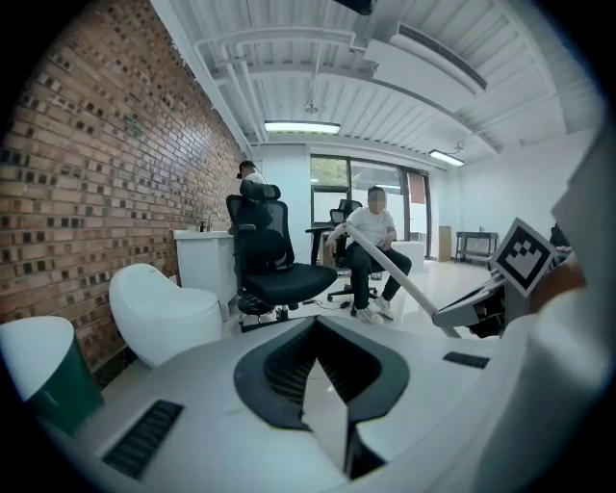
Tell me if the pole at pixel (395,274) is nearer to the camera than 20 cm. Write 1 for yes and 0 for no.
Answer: 0
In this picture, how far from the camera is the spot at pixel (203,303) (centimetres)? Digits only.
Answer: 61.5
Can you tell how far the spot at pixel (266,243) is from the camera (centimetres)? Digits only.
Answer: 107.4
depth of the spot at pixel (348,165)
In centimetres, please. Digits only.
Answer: 327.8
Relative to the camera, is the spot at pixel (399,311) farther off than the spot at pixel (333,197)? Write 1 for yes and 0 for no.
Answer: 0
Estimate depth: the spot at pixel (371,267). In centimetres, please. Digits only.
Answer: 111.8
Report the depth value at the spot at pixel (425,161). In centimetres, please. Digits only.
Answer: 306.0
